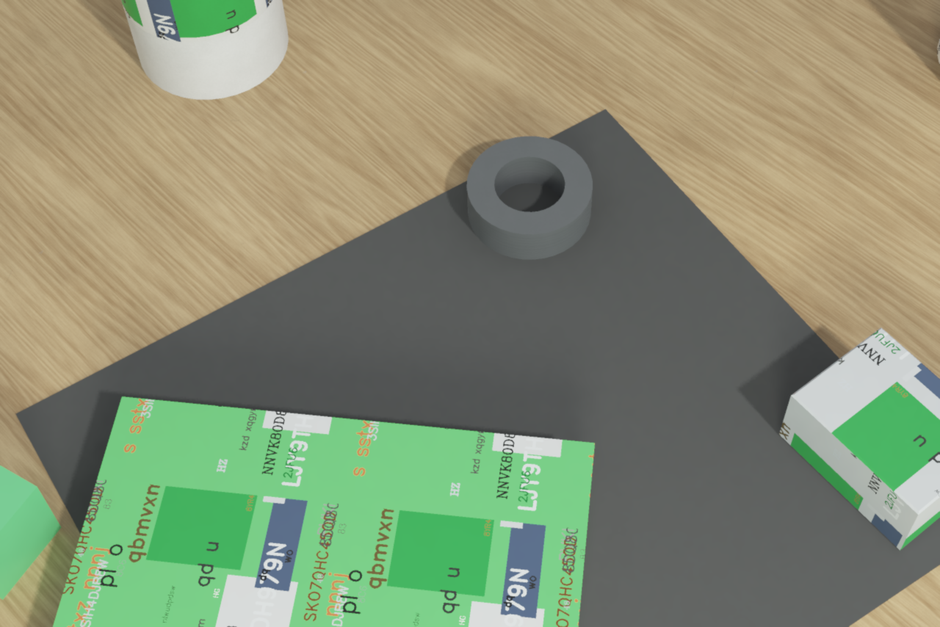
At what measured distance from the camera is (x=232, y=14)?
68.1cm

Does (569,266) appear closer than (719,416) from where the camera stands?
No

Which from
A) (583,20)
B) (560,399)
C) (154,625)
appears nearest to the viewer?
(154,625)

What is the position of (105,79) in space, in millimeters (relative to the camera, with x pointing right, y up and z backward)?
(-183, 117, -730)

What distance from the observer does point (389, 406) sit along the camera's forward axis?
0.62 metres

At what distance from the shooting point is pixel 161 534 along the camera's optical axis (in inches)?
21.87

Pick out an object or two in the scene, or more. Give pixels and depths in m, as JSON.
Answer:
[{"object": "box", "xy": [875, 435], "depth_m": 0.568}]

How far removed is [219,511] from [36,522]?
0.08 meters

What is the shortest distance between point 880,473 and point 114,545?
0.961 feet

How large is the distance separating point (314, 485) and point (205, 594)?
0.192 ft

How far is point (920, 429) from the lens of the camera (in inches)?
22.38

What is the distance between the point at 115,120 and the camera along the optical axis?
715 mm

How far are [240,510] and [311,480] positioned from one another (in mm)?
29

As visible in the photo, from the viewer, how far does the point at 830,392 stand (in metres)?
0.58

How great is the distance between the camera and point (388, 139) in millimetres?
703

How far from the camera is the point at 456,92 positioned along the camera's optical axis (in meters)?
0.72

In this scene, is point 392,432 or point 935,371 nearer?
point 392,432

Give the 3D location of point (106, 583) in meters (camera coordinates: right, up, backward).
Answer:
(-0.136, -0.101, -0.545)
